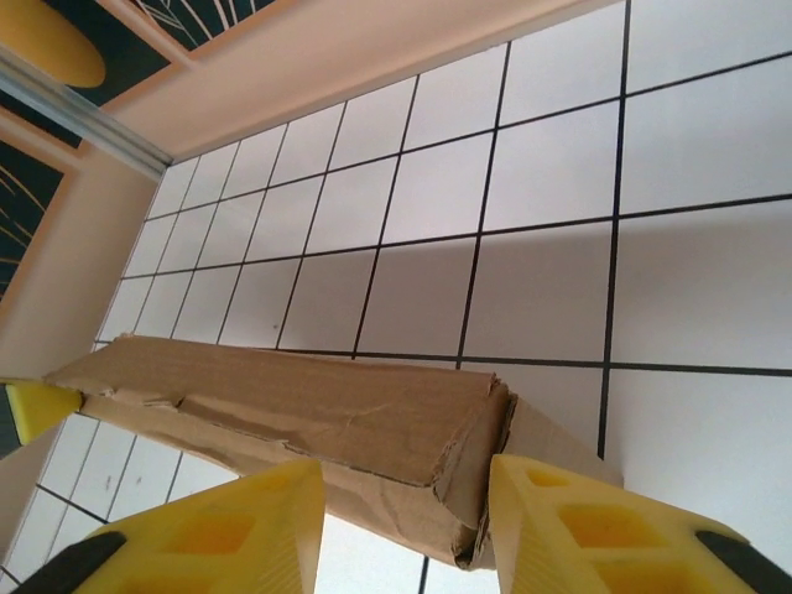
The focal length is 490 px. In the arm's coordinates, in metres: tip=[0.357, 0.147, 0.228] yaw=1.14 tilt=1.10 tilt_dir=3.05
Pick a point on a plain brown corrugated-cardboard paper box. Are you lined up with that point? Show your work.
Plain brown corrugated-cardboard paper box: pixel (405, 438)
Where the gripper would land if it went straight down: (639, 543)
Error right in the image ~ -0.023 m
Error up in the image ~ 0.018 m
Image right, in the arm's axes = (cos(yaw), sin(yaw)) = (cos(1.14), sin(1.14)) = (0.418, 0.909)
Image up, in the arm's axes = (-sin(yaw), cos(yaw)) = (-0.909, 0.418)
Move = error right * image right + error up * image up = -0.023 * (0.418, 0.909) + 0.018 * (-0.909, 0.418) = (-0.026, -0.013) m
Goal = tip + move = (0.357, 0.147) + (-0.026, -0.013) = (0.331, 0.134) m
Length of the move = sqrt((-0.026)**2 + (-0.013)**2) = 0.029 m
Lined up (within 0.02 m)? 0.029 >= 0.02, so no
